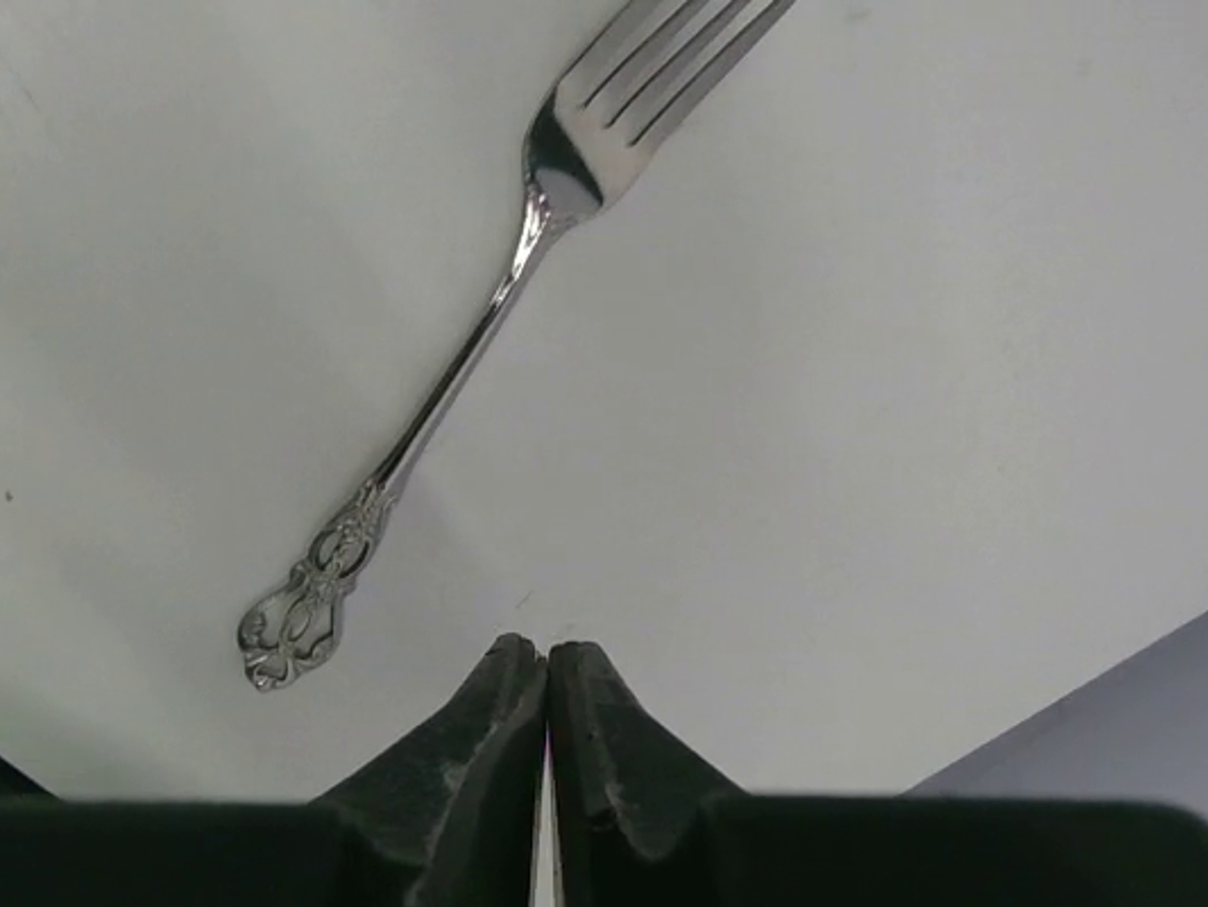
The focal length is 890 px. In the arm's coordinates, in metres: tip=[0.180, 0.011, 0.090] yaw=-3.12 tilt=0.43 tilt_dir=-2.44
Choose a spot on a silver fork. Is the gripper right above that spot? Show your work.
Silver fork: at (665, 51)
Going straight down, the gripper lands at: (437, 433)
Gap right in the picture: about 0.054 m
Gap up in the picture: about 0.079 m
Picture right, in the arm's axes = (cos(yaw), sin(yaw)) = (cos(-3.12), sin(-3.12)) = (-1.000, -0.022)
Picture up, in the arm's axes = (-sin(yaw), cos(yaw)) = (0.022, -1.000)
Move = gap right * picture right + gap up * picture up = 0.054 * (-1.000, -0.022) + 0.079 * (0.022, -1.000) = (-0.052, -0.080) m
Goal = tip + move = (0.180, 0.011) + (-0.052, -0.080) = (0.128, -0.069) m
Length of the move = sqrt((-0.052)^2 + (-0.080)^2) = 0.095 m
Lined up (within 0.02 m)? 0.095 >= 0.02, so no
